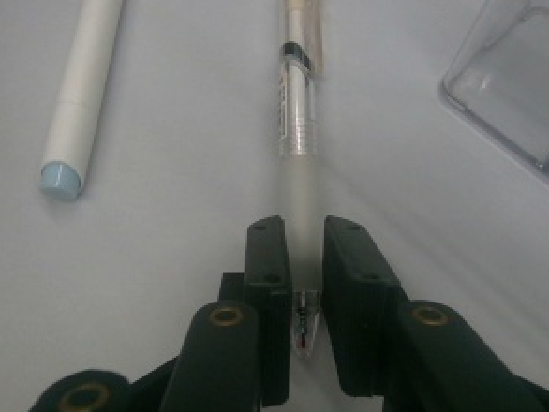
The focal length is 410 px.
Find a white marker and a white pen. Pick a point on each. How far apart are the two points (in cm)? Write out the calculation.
White marker: pixel (75, 122), depth: about 12.5 cm
White pen: pixel (300, 40), depth: about 13.9 cm
Gap in the image plane: about 7.8 cm
Depth gap = 13.9 - 12.5 = 1.4 cm
Distance = sqrt(gap in the image plane^2 + depth gap^2) = sqrt(7.8^2 + 1.4^2) = 7.9 cm
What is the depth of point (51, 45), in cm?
15.0
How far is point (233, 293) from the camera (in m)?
0.083
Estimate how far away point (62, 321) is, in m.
0.114
